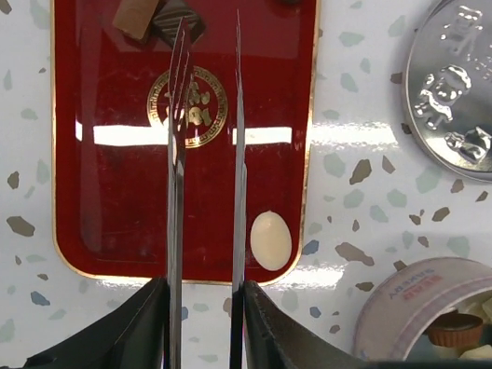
What is the forward (approach-axis) distance from the jaw tips to the chocolate at [167, 19]? Give it in meters. Roughly is fine. Answer in JSON.
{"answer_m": 0.17}
How far forward must the end effector still travel before its fingertips come level with the glossy red rectangular tray at [111, 102]? Give it in meters. Roughly is fine. Answer in JSON.
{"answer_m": 0.15}
How far back from the lens is the round silver tin at [458, 95]? Give it in meters. Roughly is fine. Answer in JSON.
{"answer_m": 0.25}
how much do we shift the wrist sideways to center the fingers on the glossy red rectangular tray at [111, 102]
Give it in meters. Roughly is fine. Answer in JSON. Positive means right.
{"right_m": -0.07}
